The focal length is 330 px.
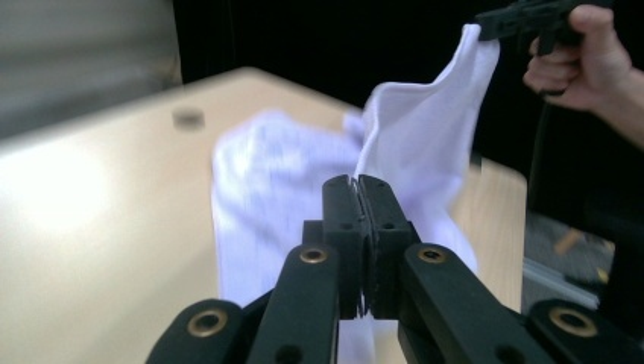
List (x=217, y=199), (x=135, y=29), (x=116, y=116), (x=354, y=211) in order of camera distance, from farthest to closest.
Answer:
(x=135, y=29)
(x=116, y=116)
(x=217, y=199)
(x=354, y=211)

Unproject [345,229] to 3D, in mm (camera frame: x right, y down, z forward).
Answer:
(6, 12, 83)

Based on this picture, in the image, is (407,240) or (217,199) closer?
(407,240)

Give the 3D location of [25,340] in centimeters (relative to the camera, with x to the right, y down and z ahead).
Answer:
(-21.2, 11.4, 23.5)

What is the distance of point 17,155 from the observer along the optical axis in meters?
0.39

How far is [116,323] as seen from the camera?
10.05 inches

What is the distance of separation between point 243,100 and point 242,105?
0.02 meters

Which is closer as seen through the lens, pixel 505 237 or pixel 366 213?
pixel 366 213

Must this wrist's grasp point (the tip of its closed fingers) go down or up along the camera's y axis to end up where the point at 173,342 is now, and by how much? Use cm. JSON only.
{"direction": "down", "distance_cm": 1.9}

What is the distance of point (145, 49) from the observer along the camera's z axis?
5.572ft

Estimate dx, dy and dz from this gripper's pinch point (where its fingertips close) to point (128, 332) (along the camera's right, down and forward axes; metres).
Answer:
(-0.159, 0.111, 0.139)

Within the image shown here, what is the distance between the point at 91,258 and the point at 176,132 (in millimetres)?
236

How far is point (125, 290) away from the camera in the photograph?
0.28 meters

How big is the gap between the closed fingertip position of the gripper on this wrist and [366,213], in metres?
0.02

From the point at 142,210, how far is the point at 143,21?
1.67 metres

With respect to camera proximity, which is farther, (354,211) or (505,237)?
(505,237)

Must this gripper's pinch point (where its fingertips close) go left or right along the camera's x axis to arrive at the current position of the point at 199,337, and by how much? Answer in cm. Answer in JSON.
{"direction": "left", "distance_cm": 3.1}

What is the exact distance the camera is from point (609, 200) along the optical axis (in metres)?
0.46

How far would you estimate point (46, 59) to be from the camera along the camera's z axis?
131.5cm

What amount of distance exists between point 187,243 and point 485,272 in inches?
12.87

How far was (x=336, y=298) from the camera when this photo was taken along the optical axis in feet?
0.20

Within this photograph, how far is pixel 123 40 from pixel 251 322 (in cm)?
191.6

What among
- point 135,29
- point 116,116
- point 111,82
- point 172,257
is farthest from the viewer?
point 111,82

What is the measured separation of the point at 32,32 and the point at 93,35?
0.23 meters

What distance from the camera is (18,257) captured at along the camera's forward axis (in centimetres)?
28.5

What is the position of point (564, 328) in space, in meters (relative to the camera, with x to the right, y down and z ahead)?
(0.040, 0.024, 0.053)

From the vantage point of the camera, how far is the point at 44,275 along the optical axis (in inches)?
10.85
